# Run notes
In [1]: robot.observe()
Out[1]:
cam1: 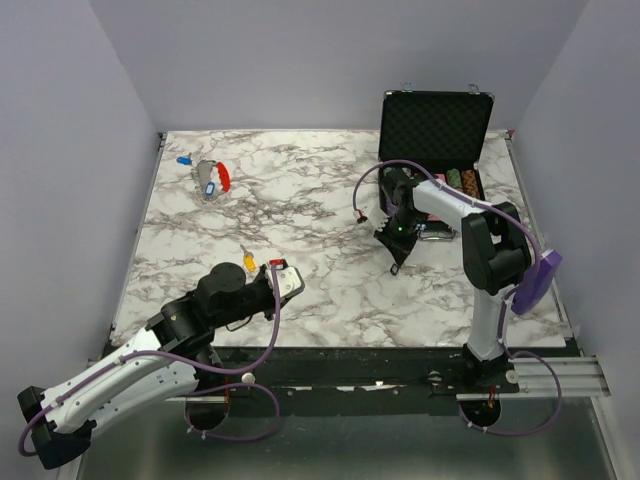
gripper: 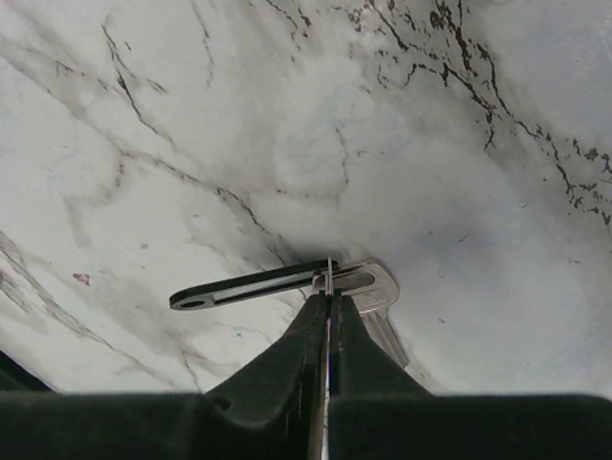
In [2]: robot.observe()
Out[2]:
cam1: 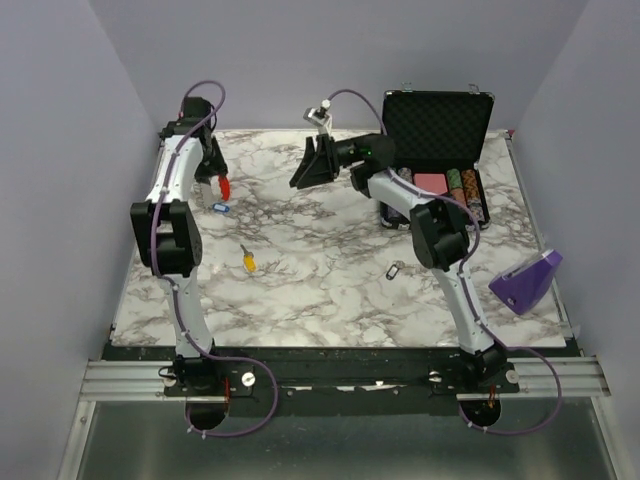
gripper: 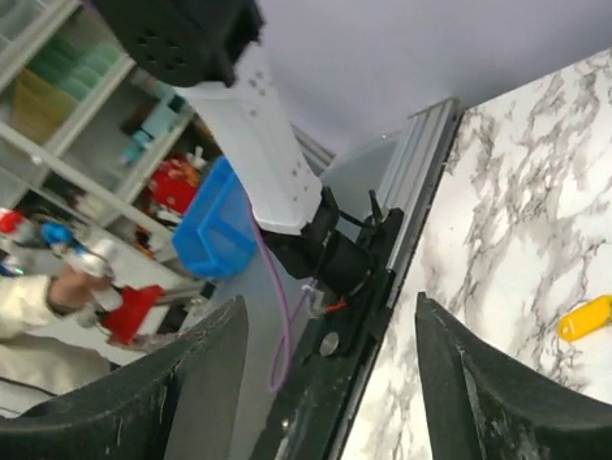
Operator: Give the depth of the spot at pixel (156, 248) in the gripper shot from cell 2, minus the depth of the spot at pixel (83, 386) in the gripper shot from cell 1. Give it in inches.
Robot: 80.5 inches
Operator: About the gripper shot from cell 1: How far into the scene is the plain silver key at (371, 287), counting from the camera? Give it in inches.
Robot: 6.1 inches
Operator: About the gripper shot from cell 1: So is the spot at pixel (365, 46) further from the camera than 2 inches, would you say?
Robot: yep
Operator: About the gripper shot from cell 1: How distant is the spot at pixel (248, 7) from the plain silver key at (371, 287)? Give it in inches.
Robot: 3.3 inches
